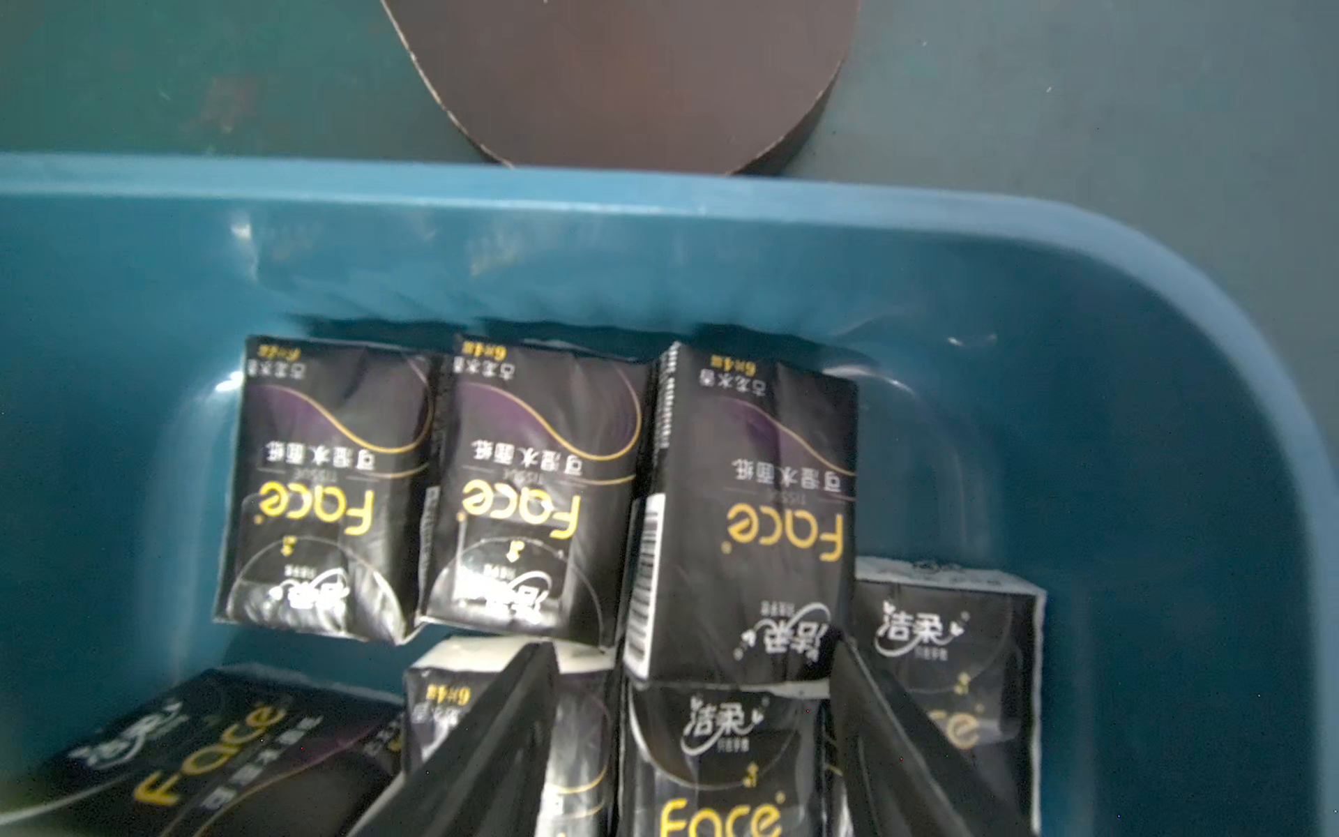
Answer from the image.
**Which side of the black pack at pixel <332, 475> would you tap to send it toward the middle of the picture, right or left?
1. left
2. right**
1

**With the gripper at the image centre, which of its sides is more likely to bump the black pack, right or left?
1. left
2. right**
1

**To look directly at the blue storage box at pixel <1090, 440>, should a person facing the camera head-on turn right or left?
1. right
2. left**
2

